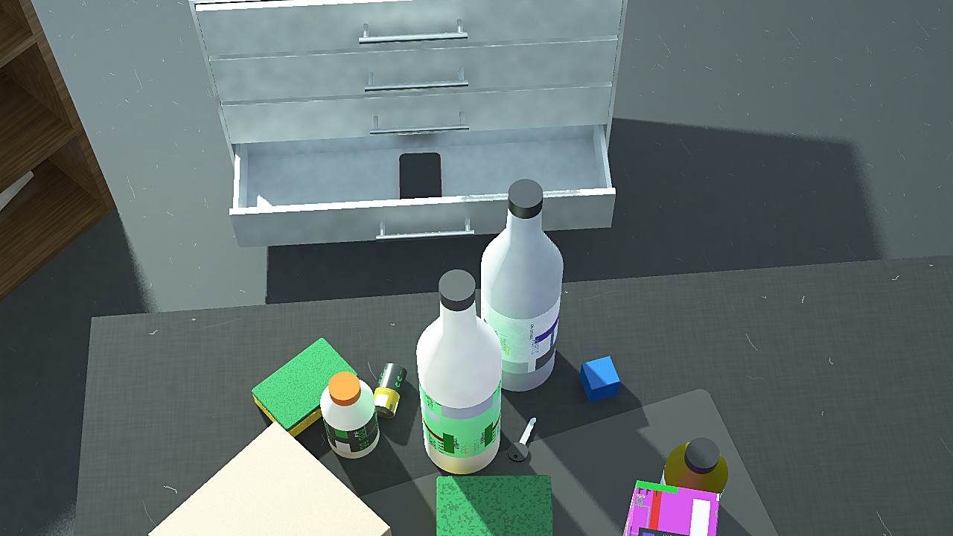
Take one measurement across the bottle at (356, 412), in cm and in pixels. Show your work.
Physical span ~ 4.9 cm
Opposite edges: (324, 420), (375, 409)
Apparent span = sqrt((375 - 324)**2 + (420 - 409)**2) = 52 px
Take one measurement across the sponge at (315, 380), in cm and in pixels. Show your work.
Physical span ~ 9.4 cm
Opposite edges: (269, 416), (342, 359)
Apparent span = sqrt((342 - 269)**2 + (416 - 359)**2) = 93 px
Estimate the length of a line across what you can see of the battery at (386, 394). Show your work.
Physical span ~ 5.6 cm
Opposite edges: (380, 416), (396, 364)
Apparent span = sqrt((396 - 380)**2 + (416 - 364)**2) = 54 px
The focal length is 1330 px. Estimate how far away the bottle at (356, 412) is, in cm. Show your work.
Depth = focal length * physical span / apparent span = 1330 * 4.9 / 52 = 125.3 cm
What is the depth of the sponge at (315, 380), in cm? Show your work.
Depth = focal length * physical span / apparent span = 1330 * 9.4 / 93 = 134.4 cm
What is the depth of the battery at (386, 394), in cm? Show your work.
Depth = focal length * physical span / apparent span = 1330 * 5.6 / 54 = 137.9 cm
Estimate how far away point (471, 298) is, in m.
1.085
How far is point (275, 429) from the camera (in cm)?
129.1
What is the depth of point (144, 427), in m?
1.350
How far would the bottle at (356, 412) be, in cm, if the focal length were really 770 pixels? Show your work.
Depth = focal length * physical span / apparent span = 770 * 4.9 / 52 = 72.6 cm
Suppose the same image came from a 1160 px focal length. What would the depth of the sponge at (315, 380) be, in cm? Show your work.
Depth = focal length * physical span / apparent span = 1160 * 9.4 / 93 = 117.2 cm
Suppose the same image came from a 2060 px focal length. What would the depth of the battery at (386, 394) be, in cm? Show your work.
Depth = focal length * physical span / apparent span = 2060 * 5.6 / 54 = 213.6 cm
